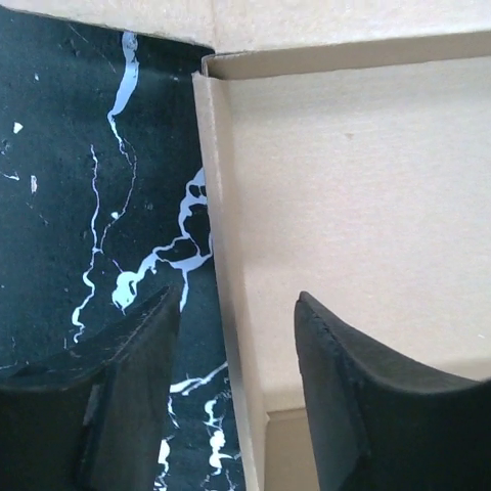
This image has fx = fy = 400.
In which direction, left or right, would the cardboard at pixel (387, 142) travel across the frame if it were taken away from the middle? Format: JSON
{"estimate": "right"}

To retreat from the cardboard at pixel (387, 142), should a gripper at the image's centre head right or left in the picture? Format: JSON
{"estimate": "left"}

